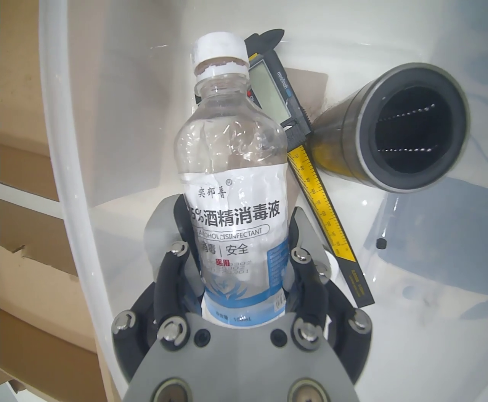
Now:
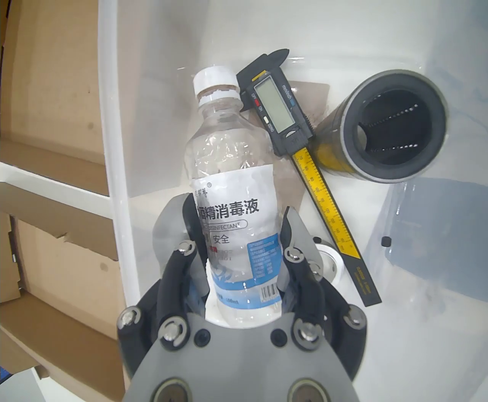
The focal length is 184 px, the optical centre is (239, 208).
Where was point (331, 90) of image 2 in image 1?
[330, 80]
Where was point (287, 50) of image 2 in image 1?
[282, 31]
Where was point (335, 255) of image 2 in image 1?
[330, 258]
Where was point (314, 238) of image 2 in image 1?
hidden
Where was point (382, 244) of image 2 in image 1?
[377, 246]
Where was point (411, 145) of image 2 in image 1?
[424, 149]
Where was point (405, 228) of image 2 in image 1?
[399, 230]
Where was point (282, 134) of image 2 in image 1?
hidden
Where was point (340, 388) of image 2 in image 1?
on the gripper
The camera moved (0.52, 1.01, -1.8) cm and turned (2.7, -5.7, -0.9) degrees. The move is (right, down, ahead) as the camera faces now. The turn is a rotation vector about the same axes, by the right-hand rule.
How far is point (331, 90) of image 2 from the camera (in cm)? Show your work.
In image 1: (330, 80)
Lens distortion: too large to triangulate
Estimated depth: about 14.0 cm
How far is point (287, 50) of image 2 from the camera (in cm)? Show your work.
In image 1: (282, 31)
Lens distortion: too large to triangulate
Estimated depth: about 13.5 cm
